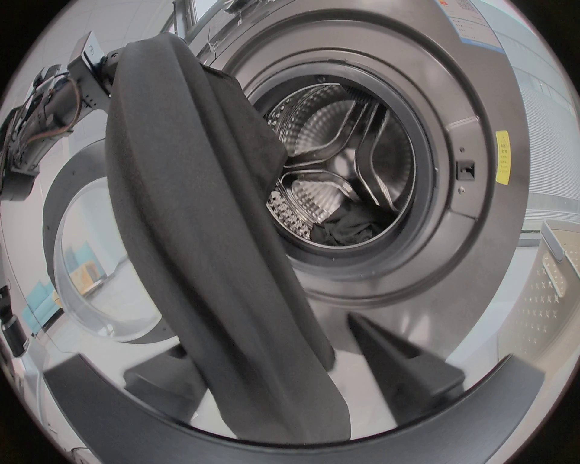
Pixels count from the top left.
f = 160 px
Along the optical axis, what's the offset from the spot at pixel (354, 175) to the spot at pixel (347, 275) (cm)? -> -17.6
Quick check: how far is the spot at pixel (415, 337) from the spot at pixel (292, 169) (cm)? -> 57.8
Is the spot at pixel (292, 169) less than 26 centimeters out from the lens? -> No
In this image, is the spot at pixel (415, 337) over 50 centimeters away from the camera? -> No
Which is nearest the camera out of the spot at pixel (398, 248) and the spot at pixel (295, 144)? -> spot at pixel (398, 248)
